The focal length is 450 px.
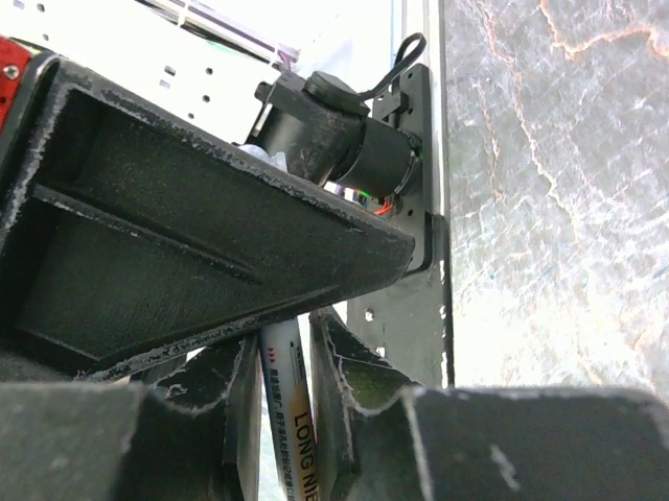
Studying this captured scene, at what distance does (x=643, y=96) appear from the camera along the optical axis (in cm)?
26.1

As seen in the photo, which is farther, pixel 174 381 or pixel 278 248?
pixel 278 248

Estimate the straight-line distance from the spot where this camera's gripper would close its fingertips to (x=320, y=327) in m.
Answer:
0.041

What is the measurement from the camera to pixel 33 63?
7.3 centimetres

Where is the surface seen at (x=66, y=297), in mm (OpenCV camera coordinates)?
(-57, 10, 92)

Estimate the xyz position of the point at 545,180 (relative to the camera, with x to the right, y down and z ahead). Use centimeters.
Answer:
(13.2, -4.5, 29.7)

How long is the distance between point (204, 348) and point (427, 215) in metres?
0.290

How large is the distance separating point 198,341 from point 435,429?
76mm

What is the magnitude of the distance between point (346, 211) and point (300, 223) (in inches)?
0.43

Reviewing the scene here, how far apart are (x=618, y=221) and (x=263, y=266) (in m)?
0.228

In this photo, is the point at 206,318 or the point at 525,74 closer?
the point at 206,318

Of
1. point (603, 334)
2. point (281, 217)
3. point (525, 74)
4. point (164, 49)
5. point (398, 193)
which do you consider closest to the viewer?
point (281, 217)

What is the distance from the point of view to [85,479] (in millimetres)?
29

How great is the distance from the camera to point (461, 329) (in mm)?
321

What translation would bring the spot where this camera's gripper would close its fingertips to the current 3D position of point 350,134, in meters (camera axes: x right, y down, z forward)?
(0.027, -0.103, 0.186)

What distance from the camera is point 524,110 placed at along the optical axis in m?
0.324

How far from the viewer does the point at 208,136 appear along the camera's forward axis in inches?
3.56

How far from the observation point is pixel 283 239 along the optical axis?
0.331 ft

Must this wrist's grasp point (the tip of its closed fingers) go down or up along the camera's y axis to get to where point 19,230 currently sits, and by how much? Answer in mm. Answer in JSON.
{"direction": "up", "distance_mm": 21}

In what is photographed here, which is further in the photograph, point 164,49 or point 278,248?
point 164,49

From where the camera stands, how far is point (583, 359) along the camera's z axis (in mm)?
252

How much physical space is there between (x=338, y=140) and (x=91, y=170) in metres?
0.256

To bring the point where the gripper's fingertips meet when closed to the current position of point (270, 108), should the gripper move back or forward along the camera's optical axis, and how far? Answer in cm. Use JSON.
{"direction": "forward", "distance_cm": 16.2}

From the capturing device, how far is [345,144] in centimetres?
33.8

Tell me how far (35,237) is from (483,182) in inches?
12.10

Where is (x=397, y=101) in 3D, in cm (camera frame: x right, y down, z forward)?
(5.6, -13.5, 41.7)

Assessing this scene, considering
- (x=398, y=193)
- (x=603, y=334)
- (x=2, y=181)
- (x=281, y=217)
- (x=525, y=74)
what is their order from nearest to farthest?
1. (x=2, y=181)
2. (x=281, y=217)
3. (x=603, y=334)
4. (x=525, y=74)
5. (x=398, y=193)
